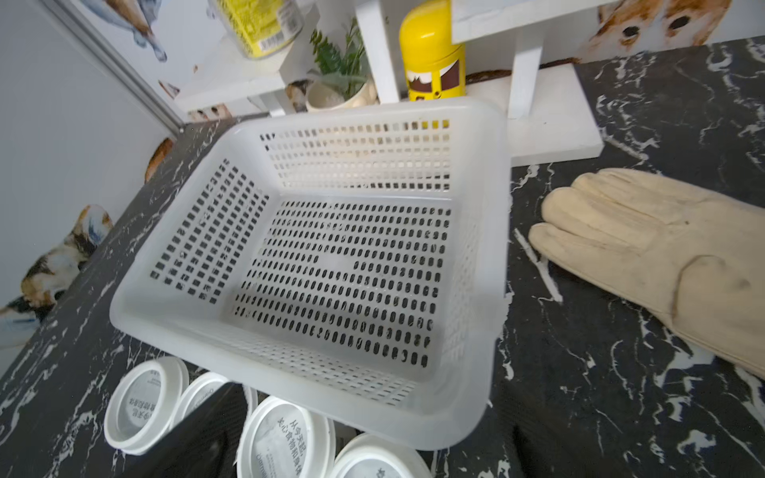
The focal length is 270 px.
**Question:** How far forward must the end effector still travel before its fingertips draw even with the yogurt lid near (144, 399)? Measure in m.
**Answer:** 0.096 meters.

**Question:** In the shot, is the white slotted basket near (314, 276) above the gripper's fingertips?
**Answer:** Yes.

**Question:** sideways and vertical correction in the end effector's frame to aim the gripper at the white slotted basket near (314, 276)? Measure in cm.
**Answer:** 7.1 centimeters to the left, then 9.5 centimeters down.

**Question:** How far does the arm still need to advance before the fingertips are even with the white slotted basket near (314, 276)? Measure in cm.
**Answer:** 21.5 centimeters.

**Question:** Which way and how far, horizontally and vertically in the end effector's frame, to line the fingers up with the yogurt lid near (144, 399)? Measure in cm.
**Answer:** 21.0 centimeters to the left, then 14.4 centimeters down.

